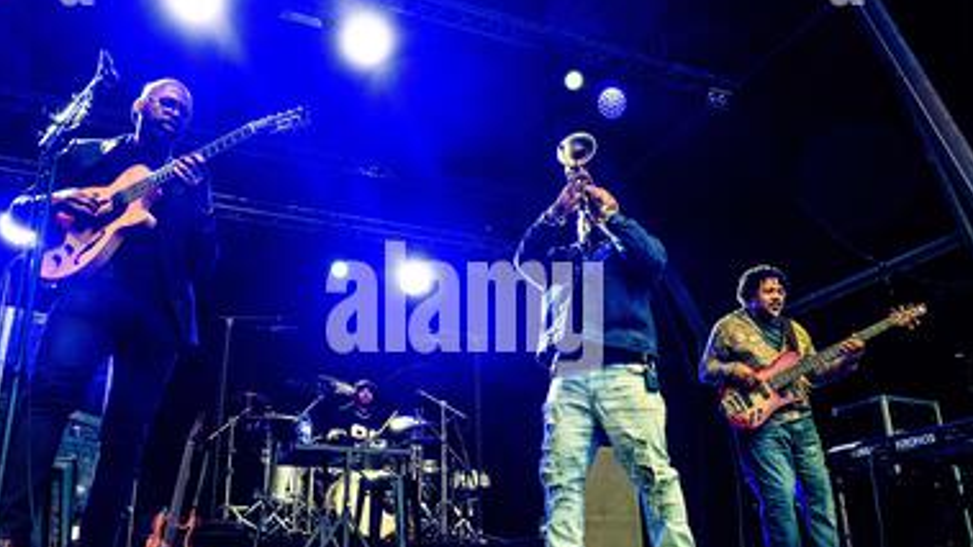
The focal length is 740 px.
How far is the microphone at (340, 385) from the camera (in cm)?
560.9
